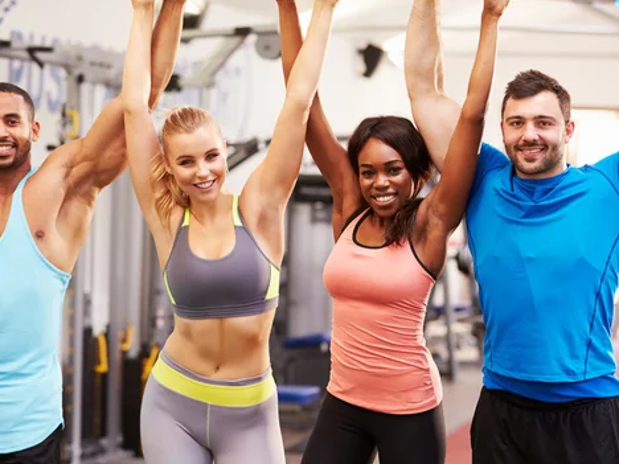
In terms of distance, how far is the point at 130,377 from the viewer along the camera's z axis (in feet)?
16.2

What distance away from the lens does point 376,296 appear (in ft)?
7.53

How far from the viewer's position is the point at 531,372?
210 cm

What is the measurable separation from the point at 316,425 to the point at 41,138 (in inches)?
125

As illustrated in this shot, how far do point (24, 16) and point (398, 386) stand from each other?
356 cm

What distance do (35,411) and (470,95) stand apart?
134cm

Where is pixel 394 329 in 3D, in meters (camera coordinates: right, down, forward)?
(0.21, 0.24, 2.31)

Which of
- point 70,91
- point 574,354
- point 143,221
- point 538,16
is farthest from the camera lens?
point 538,16

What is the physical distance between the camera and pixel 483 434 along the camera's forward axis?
2.19 m

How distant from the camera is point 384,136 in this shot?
2.32 meters

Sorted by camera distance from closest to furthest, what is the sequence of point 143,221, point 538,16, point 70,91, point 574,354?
1. point 574,354
2. point 70,91
3. point 143,221
4. point 538,16

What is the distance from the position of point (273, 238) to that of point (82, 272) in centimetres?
252

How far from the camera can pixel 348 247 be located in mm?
2380

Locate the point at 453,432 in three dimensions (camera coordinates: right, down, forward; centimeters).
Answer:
(93, 131, 604)

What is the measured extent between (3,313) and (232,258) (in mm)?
610

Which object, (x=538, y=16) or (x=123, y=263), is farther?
(x=538, y=16)

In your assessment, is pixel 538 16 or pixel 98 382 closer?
pixel 98 382

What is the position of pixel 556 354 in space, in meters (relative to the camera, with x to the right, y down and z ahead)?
(0.55, 0.28, 2.08)

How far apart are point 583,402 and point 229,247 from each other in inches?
35.3

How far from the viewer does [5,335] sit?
2.34 meters

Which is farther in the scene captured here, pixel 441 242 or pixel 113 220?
pixel 113 220

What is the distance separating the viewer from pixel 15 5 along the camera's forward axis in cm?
494

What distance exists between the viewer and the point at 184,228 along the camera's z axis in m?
2.30
